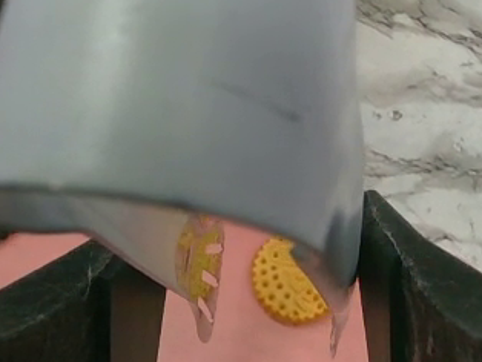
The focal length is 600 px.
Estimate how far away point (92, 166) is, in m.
0.070
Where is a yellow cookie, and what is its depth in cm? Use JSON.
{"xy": [286, 295], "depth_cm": 30.0}
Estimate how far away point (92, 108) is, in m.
0.071
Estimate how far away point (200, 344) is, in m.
0.295
